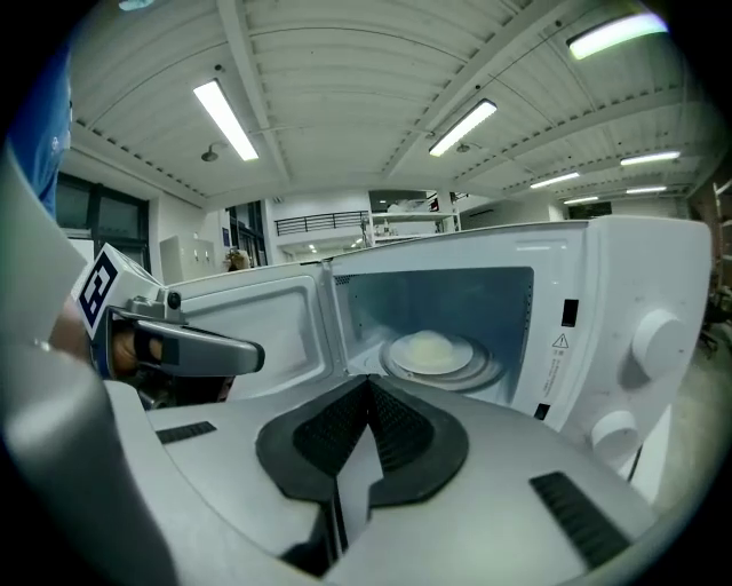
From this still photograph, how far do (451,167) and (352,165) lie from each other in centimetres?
212.4

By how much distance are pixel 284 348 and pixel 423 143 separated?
3.353 meters

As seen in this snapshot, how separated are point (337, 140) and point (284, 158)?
92.0 cm

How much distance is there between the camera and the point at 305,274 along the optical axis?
28.2 centimetres

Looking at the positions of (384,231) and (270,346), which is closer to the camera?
(270,346)

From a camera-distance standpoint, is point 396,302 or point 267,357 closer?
point 267,357

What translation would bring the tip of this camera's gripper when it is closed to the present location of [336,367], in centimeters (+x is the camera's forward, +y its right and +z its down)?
(22.1, -5.7, 10.1)

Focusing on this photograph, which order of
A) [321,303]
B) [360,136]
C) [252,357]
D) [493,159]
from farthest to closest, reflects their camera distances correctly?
[493,159] → [360,136] → [321,303] → [252,357]

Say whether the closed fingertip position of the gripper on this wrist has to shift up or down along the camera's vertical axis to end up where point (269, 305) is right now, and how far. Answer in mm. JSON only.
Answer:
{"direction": "up", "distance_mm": 32}

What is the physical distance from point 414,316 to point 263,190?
386.5cm

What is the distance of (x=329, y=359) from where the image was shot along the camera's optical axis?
0.319 meters

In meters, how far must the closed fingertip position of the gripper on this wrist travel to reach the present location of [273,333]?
0.209

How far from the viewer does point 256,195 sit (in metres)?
2.846

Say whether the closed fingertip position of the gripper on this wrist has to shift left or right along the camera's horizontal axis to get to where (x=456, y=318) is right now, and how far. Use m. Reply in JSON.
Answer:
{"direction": "right", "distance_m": 0.220}

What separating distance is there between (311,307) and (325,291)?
0.126 ft

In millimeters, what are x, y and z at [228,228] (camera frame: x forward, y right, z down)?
(3588, -3632, -1635)

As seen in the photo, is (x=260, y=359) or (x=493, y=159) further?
(x=493, y=159)

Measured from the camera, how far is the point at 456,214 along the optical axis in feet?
10.514

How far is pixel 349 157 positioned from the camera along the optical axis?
2551mm

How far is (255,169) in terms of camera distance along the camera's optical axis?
2288 mm

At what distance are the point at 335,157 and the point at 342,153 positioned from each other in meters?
0.147

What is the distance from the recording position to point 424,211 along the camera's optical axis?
3273mm

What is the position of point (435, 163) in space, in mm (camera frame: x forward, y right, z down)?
(2888, 1340, -2596)

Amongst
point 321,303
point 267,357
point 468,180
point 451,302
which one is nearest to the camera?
point 267,357

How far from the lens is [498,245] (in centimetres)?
12.2

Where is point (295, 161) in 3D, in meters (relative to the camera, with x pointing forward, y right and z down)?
(2.394, -1.239, -2.199)

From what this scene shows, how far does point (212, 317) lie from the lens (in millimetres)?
192
